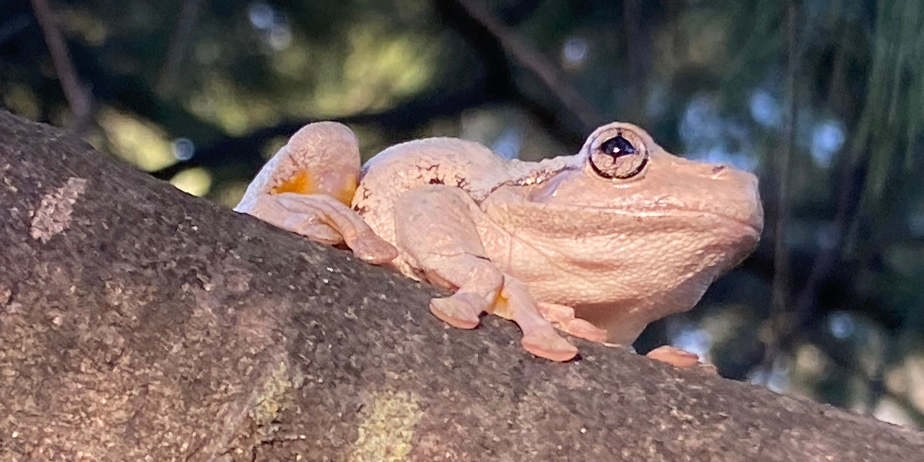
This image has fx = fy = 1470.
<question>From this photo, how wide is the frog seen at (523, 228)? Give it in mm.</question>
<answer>17 millimetres</answer>
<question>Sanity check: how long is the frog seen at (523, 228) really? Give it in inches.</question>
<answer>1.8 inches</answer>
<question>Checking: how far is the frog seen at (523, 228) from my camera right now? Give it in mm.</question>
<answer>137 millimetres</answer>
